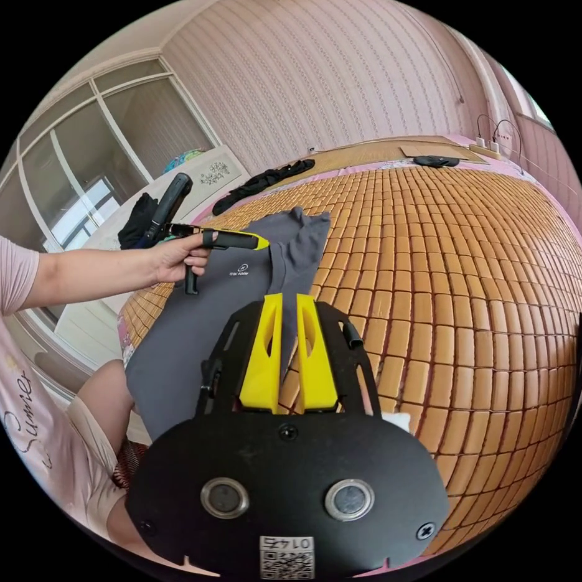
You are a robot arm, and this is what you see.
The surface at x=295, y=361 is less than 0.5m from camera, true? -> yes
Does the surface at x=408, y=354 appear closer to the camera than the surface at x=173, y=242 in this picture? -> yes
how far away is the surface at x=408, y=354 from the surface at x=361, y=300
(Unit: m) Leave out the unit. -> 0.086
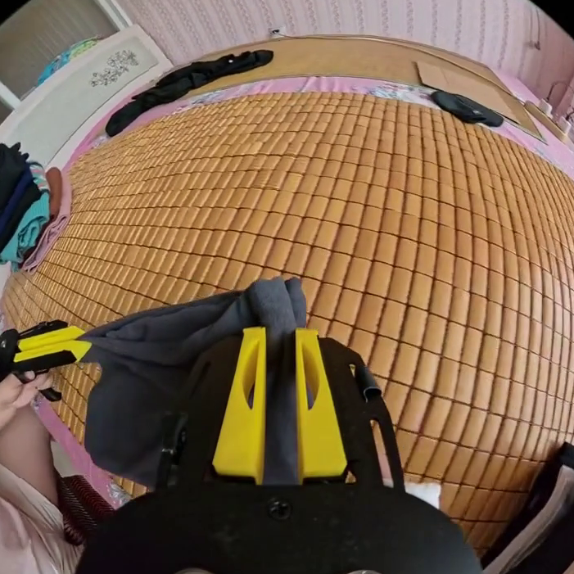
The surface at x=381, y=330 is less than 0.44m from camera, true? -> yes
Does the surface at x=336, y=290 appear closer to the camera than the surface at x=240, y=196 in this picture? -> yes
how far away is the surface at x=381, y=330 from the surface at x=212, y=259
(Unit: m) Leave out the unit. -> 0.227
